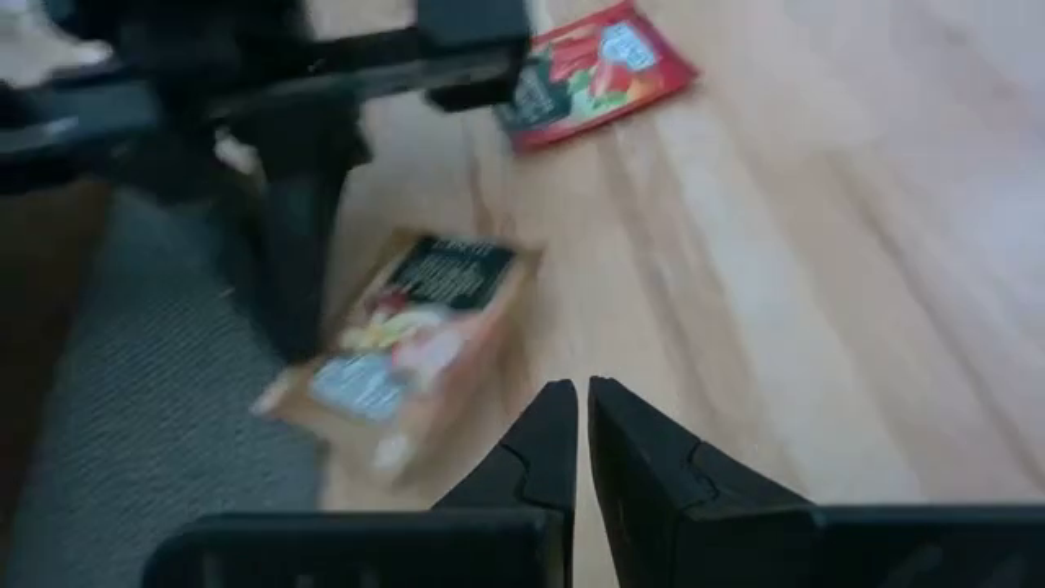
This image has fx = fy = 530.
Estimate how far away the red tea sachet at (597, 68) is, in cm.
21.7
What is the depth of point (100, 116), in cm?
14.0
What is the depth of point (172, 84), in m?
0.14
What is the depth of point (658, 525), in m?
0.07
